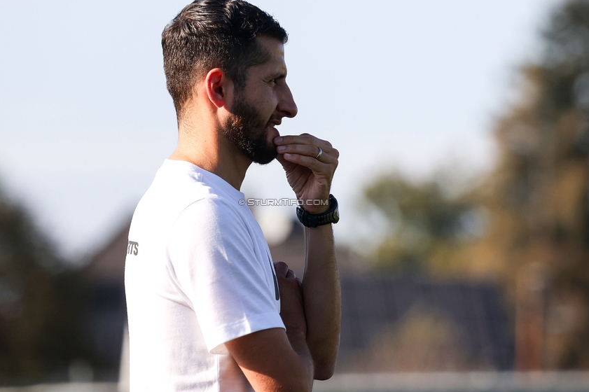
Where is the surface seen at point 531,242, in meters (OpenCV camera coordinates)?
(12.00, 2.36, 42.69)

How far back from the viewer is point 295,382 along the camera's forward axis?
2.33 meters

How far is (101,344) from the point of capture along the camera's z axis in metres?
28.8

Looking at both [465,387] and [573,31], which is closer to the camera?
[465,387]

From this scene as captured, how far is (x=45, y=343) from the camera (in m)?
26.3

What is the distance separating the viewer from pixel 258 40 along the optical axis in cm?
261

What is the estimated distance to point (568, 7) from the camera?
148 feet

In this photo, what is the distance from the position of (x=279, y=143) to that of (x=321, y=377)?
79cm

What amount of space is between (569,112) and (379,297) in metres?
18.2

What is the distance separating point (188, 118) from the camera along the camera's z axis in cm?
265

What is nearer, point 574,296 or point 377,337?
point 377,337

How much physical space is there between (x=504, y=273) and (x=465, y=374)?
2188cm

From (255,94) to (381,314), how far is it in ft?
93.4

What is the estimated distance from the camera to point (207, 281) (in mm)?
2244

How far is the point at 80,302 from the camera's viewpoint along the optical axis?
26987 mm

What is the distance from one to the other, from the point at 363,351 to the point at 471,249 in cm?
2299

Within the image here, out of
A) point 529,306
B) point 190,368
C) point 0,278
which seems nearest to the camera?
point 190,368

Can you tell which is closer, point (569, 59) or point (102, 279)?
point (102, 279)

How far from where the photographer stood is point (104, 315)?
29.7 metres

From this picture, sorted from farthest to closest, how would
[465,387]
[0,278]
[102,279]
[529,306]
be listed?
[529,306] > [102,279] > [0,278] > [465,387]

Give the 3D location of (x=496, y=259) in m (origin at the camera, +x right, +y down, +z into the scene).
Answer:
(10.35, 3.25, 43.32)

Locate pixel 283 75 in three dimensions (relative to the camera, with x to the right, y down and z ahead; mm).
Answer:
(-33, -384, 2680)

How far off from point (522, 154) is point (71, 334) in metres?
26.2
